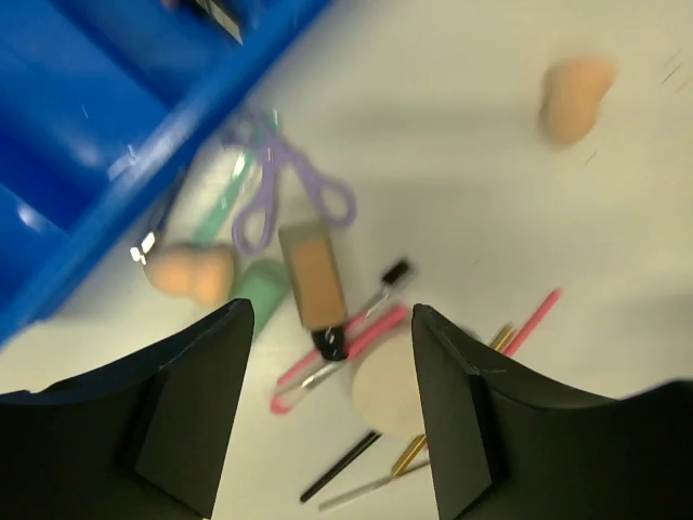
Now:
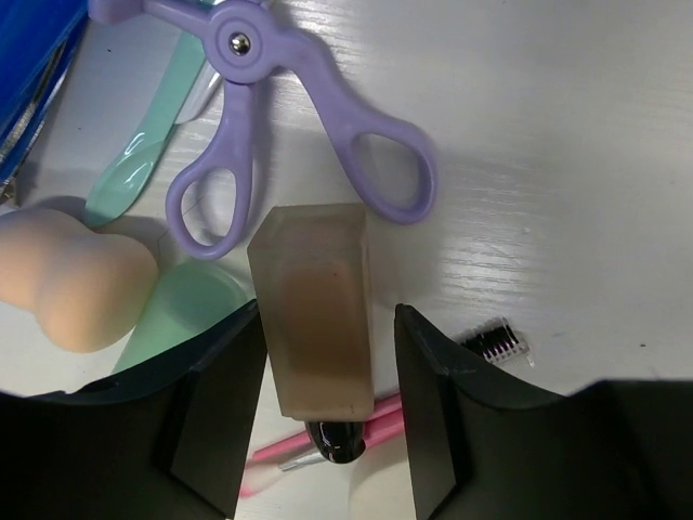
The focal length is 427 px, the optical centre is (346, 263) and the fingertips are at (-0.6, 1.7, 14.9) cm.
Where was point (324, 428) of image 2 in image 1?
[326, 332]
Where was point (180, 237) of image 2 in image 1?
[240, 247]
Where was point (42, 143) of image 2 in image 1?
[168, 217]
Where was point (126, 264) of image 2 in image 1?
[227, 260]
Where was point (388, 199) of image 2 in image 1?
[335, 214]
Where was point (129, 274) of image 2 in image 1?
[225, 264]
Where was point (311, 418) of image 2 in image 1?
[317, 327]
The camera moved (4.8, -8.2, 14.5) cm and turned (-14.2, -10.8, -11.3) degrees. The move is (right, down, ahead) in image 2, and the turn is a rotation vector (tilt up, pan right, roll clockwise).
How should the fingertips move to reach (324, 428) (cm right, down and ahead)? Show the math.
In image 1: (326, 332)
Lens distortion: small
Corrected for the turn = (326, 332) rotated by (14.2, 10.8, 11.3) degrees = (404, 229)
Disparity in y = 229 - 428 = -199 px
Pixels from centre = 229 - 263 = -34 px
Depth = (focal length · move down - pixels from centre · move ahead) / disparity = (427 · (-8.2) - (-34) · 14.5) / (-199) = (-3501.4 - (-493)) / (-199) = -3008.4 / (-199) = 15.1 cm
Right of the camera = (x - centre x) · depth / focal length = (324 - 346) · 15.1 / 427 = -0.8 cm
Down from the camera = (y - centre y) · depth / focal length = (428 - 263) · 15.1 / 427 = 5.8 cm
From the fingertips = (right, down, depth) - fingertips = (-0.8, 5.8, 15.1) - (-0.6, 1.7, 14.9) = (-0.2, 4.1, 0.2) cm
Between the fingers? no
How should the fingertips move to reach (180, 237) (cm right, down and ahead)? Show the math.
In image 1: (240, 247)
Lens distortion: small
Corrected for the turn = (240, 247) rotated by (14.2, 10.8, 11.3) degrees = (335, 127)
Disparity in x = 335 - 180 = 155 px
Pixels from centre = 335 - 346 = -11 px
Depth = (focal length · move right - pixels from centre · move ahead) / disparity = (427 · 4.8 - (-11) · 14.5) / 155 = (2049.6 - (-159.5)) / 155 = 2209.1 / 155 = 14.3 cm
Right of the camera = (x - centre x) · depth / focal length = (180 - 346) · 14.3 / 427 = -5.6 cm
Down from the camera = (y - centre y) · depth / focal length = (237 - 263) · 14.3 / 427 = -0.9 cm
From the fingertips = (right, down, depth) - fingertips = (-5.6, -0.9, 14.3) - (-0.6, 1.7, 14.9) = (-5.0, -2.6, -0.6) cm
Between the fingers? no
